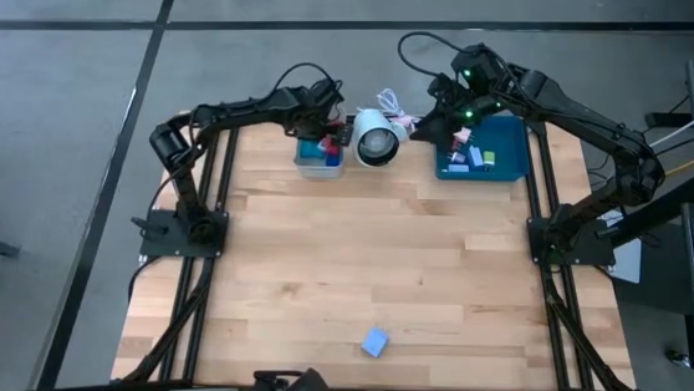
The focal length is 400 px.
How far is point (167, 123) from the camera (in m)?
0.728
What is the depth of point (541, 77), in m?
0.668
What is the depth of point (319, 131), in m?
0.970
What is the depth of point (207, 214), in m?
0.917
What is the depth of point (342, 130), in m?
0.983
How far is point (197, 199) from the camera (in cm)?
87.0
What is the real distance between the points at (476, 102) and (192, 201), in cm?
62.7
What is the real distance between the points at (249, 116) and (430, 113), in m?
0.370
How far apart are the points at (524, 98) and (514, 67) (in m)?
0.077
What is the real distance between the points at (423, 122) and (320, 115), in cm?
26.1
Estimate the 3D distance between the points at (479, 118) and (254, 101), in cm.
44.4
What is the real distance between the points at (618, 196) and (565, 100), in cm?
20.8
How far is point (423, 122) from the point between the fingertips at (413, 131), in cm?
3.0
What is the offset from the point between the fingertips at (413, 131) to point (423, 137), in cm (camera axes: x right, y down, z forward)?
1.6, 1.8, -4.2
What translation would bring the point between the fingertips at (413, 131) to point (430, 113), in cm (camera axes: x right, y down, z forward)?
3.6, -3.6, -0.9
